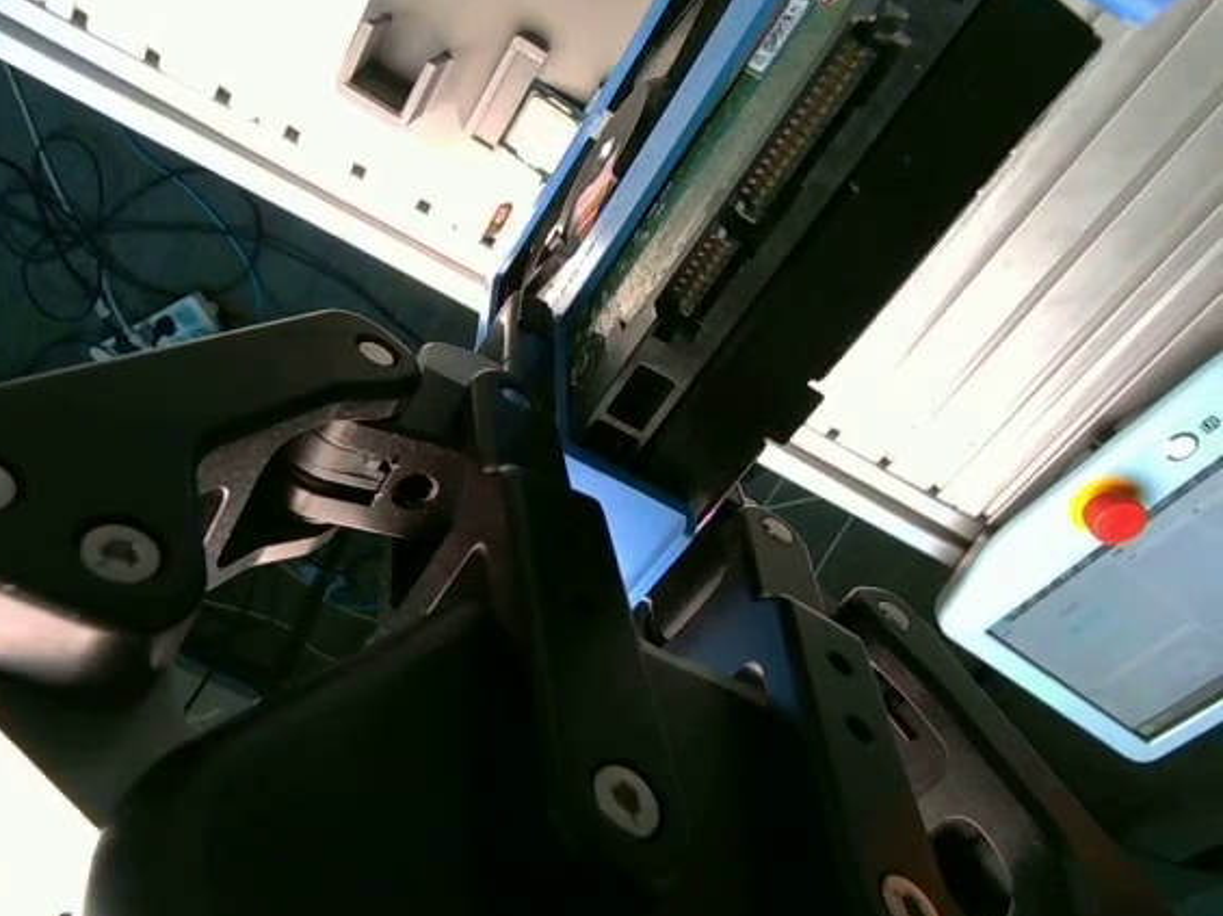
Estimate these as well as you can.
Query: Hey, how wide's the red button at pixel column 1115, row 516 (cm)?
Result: Maybe 3.1 centimetres.
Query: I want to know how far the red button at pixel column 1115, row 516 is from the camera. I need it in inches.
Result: Around 18.7 inches.
